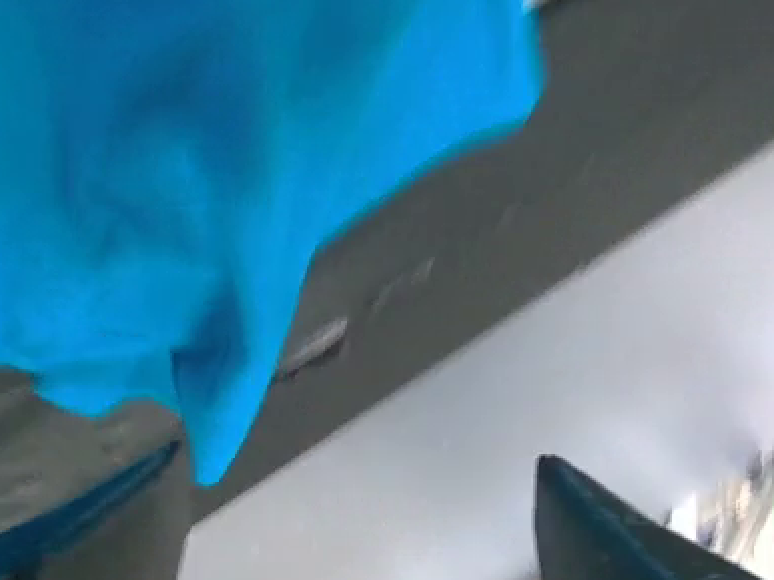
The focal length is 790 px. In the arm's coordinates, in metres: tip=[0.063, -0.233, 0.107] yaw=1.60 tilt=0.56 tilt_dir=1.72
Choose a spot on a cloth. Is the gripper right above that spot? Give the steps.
Cloth: pixel (71, 123)
Going straight down, the gripper lands at: (188, 222)
Gap right in the image ≈ -0.020 m
Gap up in the image ≈ 0.033 m
Image right, in the arm's axes = (cos(yaw), sin(yaw)) = (cos(1.60), sin(1.60)) = (-0.029, 1.000)
Image up, in the arm's axes = (-sin(yaw), cos(yaw)) = (-1.000, -0.029)
Move = gap right × image right + gap up × image up = -0.020 × (-0.029, 1.000) + 0.033 × (-1.000, -0.029) = (-0.032, -0.021) m
Goal = tip + move = (0.063, -0.233) + (-0.032, -0.021) = (0.031, -0.254) m
Distance to move = √((-0.032)² + (-0.021)²) = 0.038 m
Lined up (within 0.02 m)? 0.038 ≥ 0.02, so no
